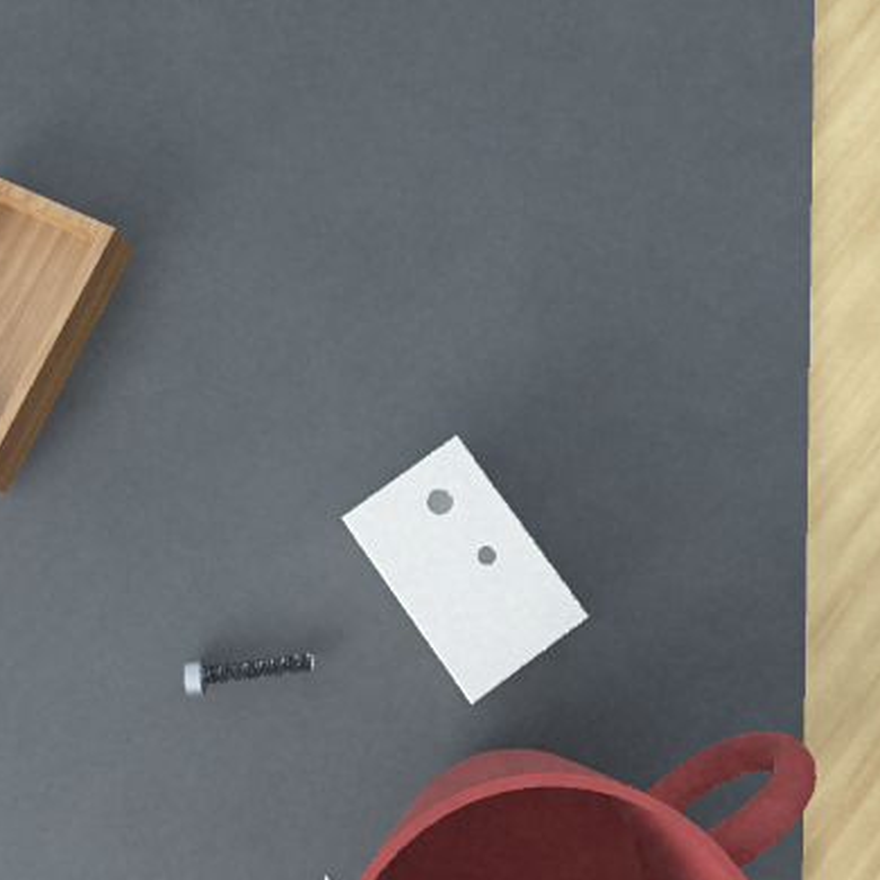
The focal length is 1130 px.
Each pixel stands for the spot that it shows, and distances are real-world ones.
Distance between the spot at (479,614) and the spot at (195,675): 3.6 in
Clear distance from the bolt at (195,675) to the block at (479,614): 1.3 in
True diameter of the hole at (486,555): 0.2 in
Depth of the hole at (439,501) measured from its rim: 0.3 in
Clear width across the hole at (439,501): 0.3 in
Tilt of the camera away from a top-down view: 8°
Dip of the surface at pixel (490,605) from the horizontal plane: 0°
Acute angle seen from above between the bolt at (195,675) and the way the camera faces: 84°
